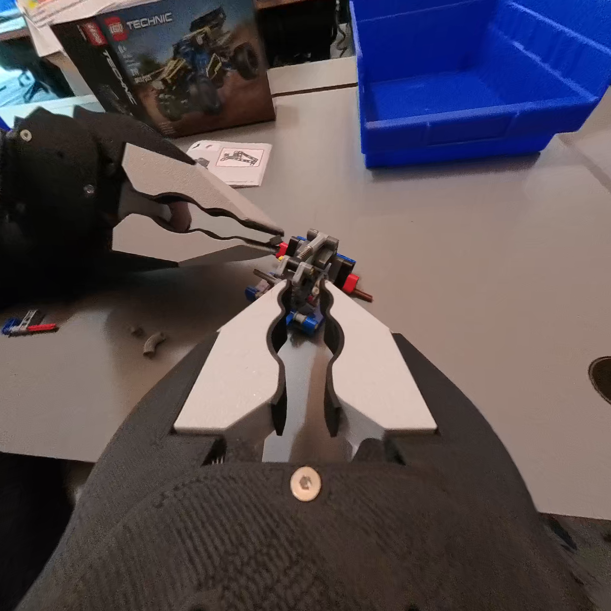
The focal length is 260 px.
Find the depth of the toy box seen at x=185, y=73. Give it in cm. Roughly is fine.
~36 cm

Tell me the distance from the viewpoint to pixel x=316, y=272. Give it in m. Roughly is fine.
~0.17 m

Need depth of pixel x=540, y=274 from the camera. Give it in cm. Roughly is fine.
~19 cm

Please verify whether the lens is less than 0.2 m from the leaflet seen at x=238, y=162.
No

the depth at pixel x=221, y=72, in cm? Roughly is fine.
~36 cm

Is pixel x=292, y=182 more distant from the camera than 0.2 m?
Yes

